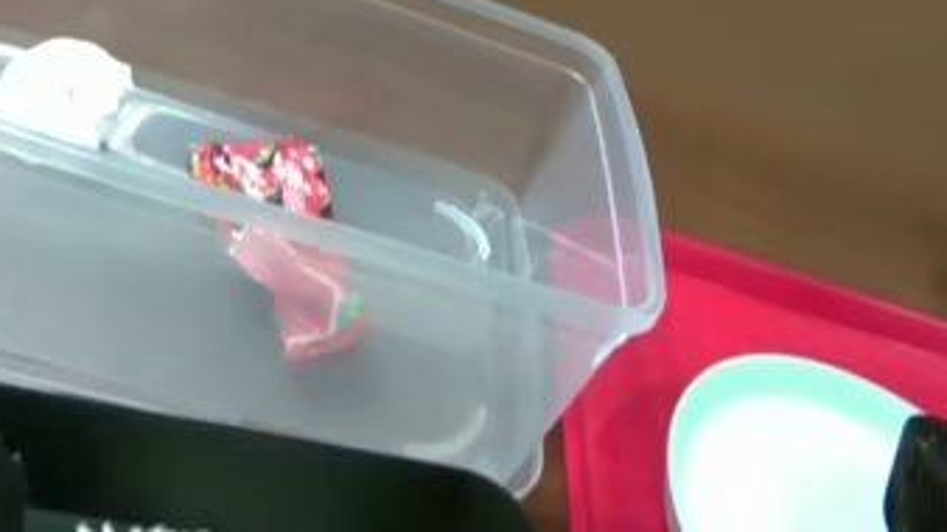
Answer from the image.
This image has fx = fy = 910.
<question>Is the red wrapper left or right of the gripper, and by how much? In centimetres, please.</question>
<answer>8.1 cm to the left</answer>
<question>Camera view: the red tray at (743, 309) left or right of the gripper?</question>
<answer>right</answer>
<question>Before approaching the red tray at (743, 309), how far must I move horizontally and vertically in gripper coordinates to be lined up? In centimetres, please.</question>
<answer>14.5 cm to the right, 20.5 cm down</answer>
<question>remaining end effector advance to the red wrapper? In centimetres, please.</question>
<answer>28.3 cm</answer>
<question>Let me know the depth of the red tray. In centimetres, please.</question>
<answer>45.7 cm</answer>
